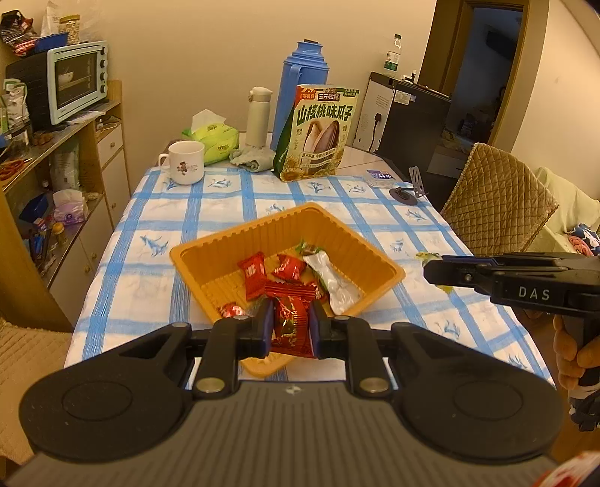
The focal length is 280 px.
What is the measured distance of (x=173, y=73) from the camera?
105.2 centimetres

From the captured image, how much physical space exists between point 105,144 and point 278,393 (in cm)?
132.4

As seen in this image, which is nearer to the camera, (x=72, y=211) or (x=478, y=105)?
(x=72, y=211)

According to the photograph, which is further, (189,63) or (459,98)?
(459,98)

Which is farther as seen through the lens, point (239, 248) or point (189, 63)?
point (189, 63)

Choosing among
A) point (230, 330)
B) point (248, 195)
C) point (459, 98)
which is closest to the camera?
point (230, 330)

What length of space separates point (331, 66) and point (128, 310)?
1.28 metres

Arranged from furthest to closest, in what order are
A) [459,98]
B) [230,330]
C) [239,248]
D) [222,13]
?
[459,98] → [222,13] → [239,248] → [230,330]

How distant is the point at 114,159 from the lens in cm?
111.3

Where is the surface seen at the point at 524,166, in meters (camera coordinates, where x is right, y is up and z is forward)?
(0.828, 0.250, 0.717)

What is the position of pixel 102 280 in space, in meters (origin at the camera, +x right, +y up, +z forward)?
(-0.295, -0.068, 0.357)

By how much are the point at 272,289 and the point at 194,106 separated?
1297 millimetres

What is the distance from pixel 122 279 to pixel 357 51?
1310mm

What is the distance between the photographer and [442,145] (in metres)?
2.95

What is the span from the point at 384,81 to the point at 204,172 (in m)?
0.89

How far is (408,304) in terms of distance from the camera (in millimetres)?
430

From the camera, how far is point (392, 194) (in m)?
0.74

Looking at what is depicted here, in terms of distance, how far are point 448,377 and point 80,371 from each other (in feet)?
0.32

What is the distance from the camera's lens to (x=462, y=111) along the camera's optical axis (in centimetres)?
350.1

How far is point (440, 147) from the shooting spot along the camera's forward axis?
116.32 inches

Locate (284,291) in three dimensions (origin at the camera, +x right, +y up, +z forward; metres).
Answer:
(-0.004, -0.030, 0.153)

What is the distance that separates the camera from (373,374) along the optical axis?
0.06 meters

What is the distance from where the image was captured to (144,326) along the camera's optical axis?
32.0 cm
